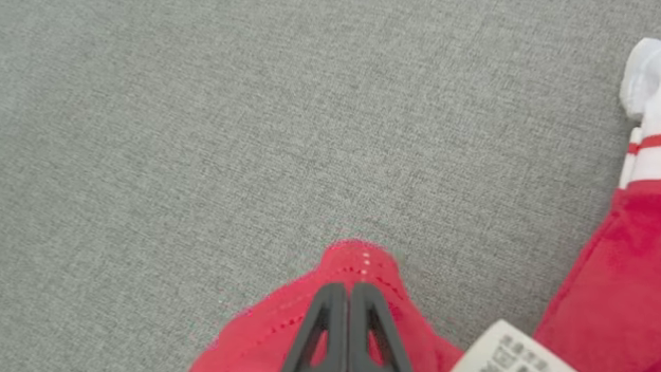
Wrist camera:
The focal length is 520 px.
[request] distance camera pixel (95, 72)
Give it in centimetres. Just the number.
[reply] 25.1
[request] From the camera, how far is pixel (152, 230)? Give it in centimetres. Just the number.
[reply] 20.0
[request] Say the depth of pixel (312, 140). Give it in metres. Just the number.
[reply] 0.201
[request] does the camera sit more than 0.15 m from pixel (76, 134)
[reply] yep
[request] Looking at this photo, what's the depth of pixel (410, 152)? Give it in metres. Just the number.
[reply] 0.188
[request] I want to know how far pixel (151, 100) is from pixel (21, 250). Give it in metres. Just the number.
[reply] 0.082
